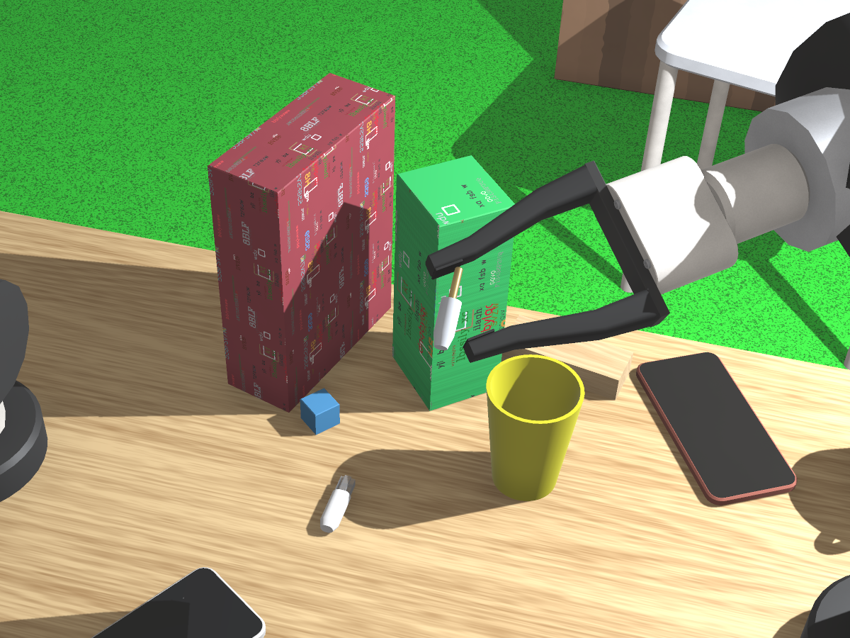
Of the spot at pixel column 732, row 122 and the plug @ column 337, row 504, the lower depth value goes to the plug @ column 337, row 504.
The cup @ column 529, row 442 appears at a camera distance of 93.0 centimeters.
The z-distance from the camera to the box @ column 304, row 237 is 96.0 centimeters.
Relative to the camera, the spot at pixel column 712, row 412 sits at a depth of 105.3 centimeters.
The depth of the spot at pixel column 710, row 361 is 110.0 centimeters.
